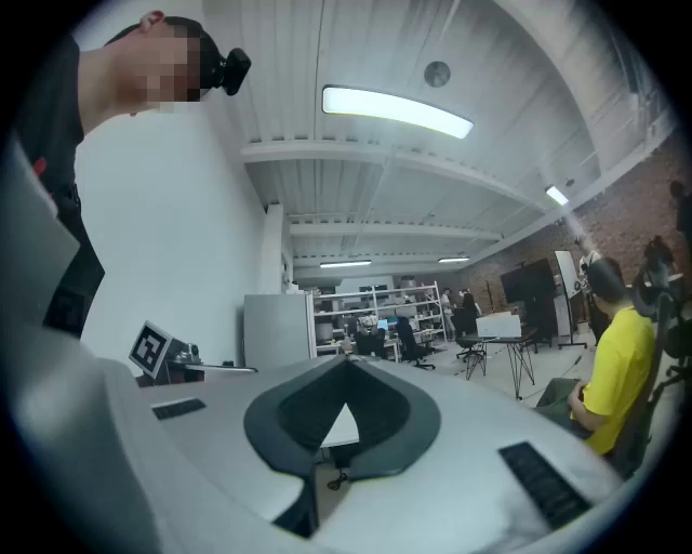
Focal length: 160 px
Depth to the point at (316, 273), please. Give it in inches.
162.2 in
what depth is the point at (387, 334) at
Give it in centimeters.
315.2 cm
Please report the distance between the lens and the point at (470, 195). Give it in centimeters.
219.6 cm
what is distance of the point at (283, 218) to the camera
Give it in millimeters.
2227 mm
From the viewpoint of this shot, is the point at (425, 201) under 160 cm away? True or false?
false
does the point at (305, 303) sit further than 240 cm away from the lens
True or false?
false
